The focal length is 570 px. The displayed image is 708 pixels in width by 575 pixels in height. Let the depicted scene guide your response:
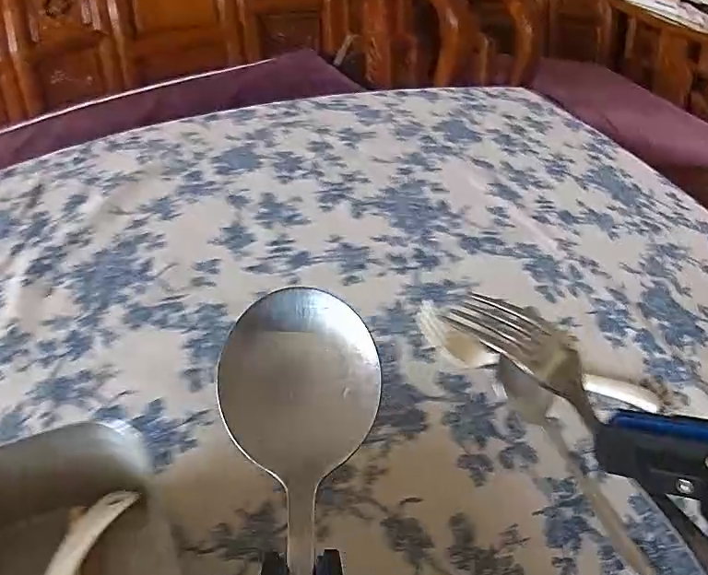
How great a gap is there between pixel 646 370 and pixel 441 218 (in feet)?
0.628

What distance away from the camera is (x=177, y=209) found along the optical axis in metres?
0.443

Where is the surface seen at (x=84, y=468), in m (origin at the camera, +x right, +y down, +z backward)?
(-0.114, 0.073, -0.211)

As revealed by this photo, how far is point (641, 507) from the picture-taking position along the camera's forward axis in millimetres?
239

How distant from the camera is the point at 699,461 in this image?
0.152 metres

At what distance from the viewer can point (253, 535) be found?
0.223 m

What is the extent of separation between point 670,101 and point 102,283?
4.641ft

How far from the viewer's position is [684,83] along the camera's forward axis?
119.6 centimetres

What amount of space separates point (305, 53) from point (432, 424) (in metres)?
1.113

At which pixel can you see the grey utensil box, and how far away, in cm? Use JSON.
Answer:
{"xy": [9, 484], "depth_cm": 20.0}

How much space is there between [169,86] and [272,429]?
3.653 ft

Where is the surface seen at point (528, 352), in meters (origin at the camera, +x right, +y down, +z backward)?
(0.063, 0.021, -0.198)

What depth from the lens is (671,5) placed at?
141.4 centimetres

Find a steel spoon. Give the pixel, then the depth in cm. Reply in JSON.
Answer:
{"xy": [298, 379], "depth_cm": 14.2}

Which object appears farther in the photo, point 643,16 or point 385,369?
point 643,16

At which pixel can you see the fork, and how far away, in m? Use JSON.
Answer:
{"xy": [516, 342], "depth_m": 0.203}

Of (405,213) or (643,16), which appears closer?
(405,213)

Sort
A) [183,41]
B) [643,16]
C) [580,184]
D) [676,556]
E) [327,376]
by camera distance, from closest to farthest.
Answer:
[327,376] < [676,556] < [580,184] < [183,41] < [643,16]

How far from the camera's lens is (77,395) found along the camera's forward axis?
28.3cm

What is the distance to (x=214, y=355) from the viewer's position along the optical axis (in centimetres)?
31.1
